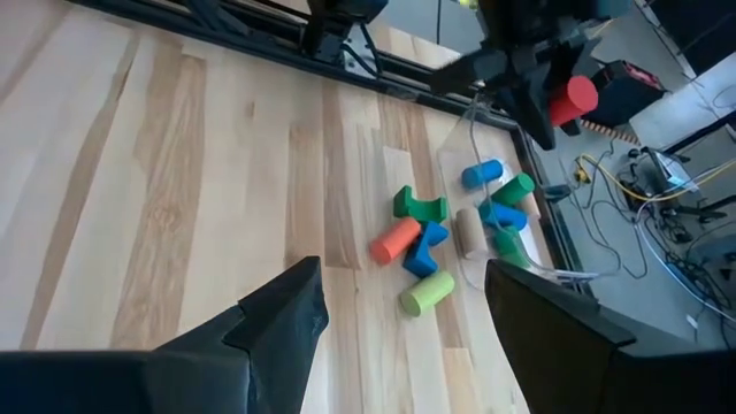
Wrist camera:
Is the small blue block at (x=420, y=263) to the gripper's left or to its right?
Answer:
Right!
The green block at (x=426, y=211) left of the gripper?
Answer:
No.
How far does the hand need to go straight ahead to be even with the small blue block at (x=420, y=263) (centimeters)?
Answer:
Around 27.7 cm forward.
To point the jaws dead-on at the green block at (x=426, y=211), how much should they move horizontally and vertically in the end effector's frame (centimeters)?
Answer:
It's 5.4 cm right and 11.2 cm down in the gripper's frame.
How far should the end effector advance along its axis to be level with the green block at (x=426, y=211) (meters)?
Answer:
About 0.346 m.
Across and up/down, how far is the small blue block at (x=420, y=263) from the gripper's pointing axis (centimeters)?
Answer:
It's 4.1 cm right and 15.0 cm down.
